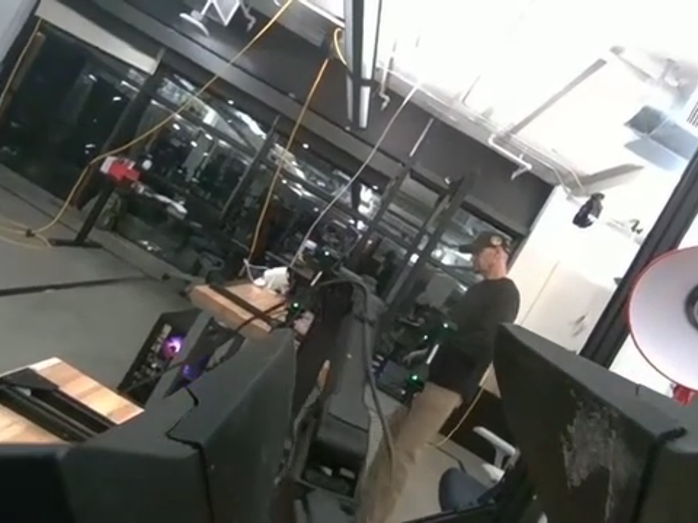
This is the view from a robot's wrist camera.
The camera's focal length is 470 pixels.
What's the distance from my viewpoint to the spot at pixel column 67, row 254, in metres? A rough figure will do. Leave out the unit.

4.21

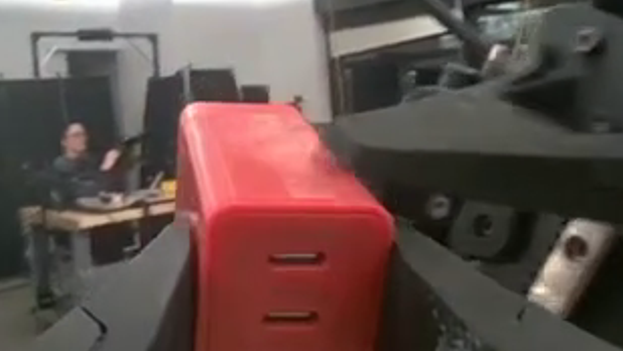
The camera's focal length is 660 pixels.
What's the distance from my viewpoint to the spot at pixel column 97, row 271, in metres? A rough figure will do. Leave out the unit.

3.35

